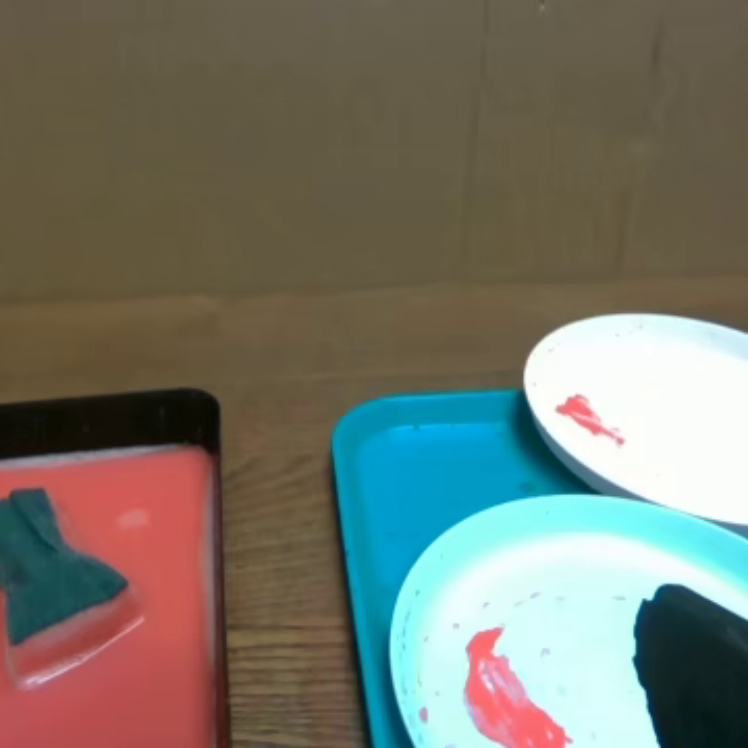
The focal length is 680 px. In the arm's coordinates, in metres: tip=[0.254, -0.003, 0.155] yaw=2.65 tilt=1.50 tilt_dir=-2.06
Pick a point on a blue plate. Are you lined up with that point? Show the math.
Blue plate: at (582, 605)
Spot straight below the gripper: below the picture
Error right in the picture ≈ 0.118 m
Error up in the picture ≈ 0.142 m
Picture right, in the arm's axes = (cos(yaw), sin(yaw)) = (cos(2.65), sin(2.65)) = (-0.882, 0.472)
Picture up, in the arm's axes = (-sin(yaw), cos(yaw)) = (-0.472, -0.882)
Move = error right * picture right + error up * picture up = 0.118 * (-0.882, 0.472) + 0.142 * (-0.472, -0.882) = (-0.171, -0.070) m
Target = tip + move = (0.254, -0.003) + (-0.171, -0.070) = (0.083, -0.073) m
Length of the move = sqrt((-0.171)^2 + (-0.070)^2) = 0.185 m
Lined up (within 0.02 m)? 0.185 >= 0.02, so no
